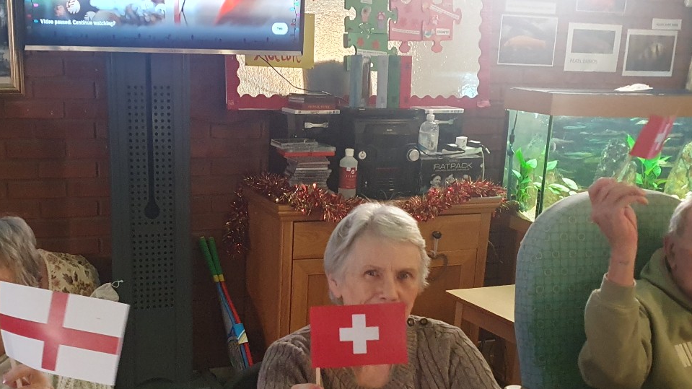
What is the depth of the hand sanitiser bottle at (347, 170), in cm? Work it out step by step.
Endpoints: (349, 147), (346, 198)
Physical size ≈ 20.6 cm
Size in the image = √((349 − 346)² + (198 − 147)²) = 51 px
Focal length ≈ 820 px
Distance = focal length × physical size ÷ size in the image = 820 × 20.6 ÷ 51 = 331.2 cm
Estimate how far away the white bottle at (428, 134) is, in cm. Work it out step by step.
Endpoints: (430, 109), (427, 153)
Physical size ≈ 19.3 cm
Size in the image = √((430 − 427)² + (153 − 109)²) = 44 px
Distance = focal length × physical size ÷ size in the image = 820 × 19.3 ÷ 44 = 359.7 cm
